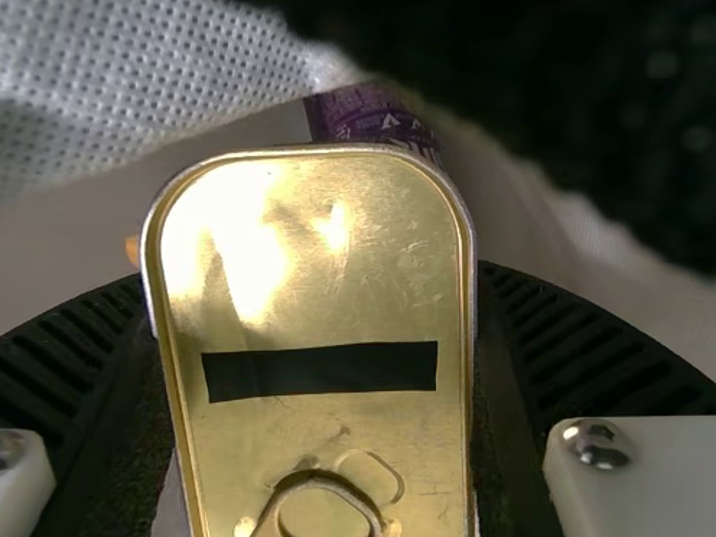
The distance between the lens and the tin at x=318, y=220 is 0.092 metres.
Of pixel x=679, y=282 and pixel x=456, y=210, the one with the larger depth is pixel x=679, y=282.
The camera sees pixel x=601, y=501 at a depth of 0.058 metres.
